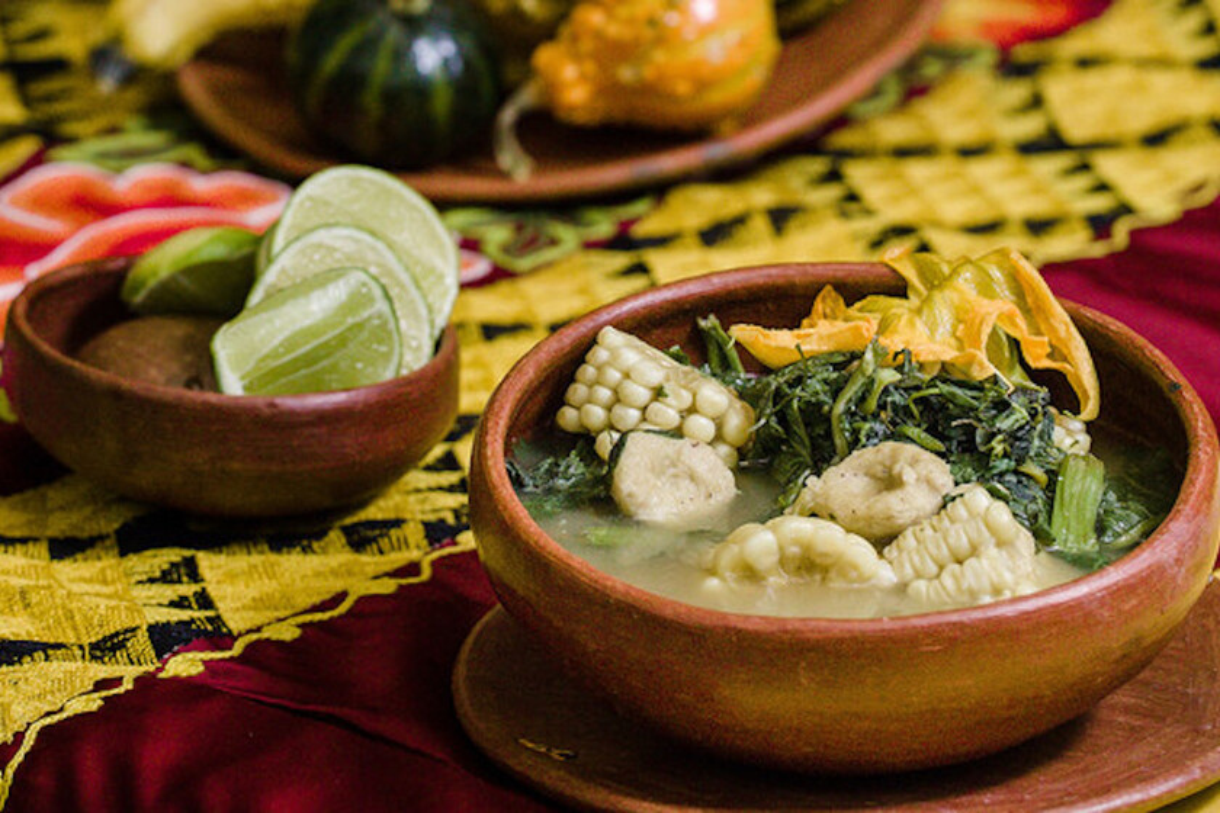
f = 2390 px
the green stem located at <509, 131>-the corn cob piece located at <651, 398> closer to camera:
corn cob piece
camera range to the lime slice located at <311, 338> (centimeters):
64.9
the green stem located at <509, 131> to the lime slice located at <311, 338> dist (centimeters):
28.8
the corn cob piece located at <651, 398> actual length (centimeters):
4.4
